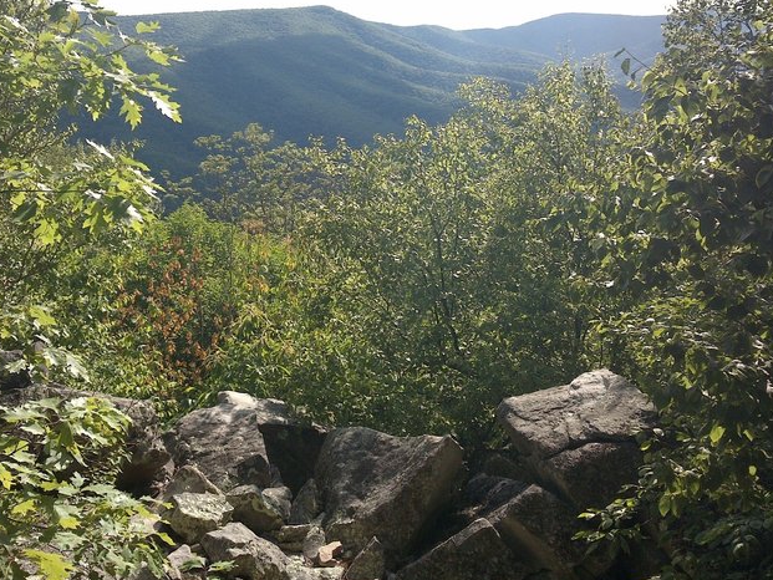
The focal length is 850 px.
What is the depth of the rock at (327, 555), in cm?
934.4
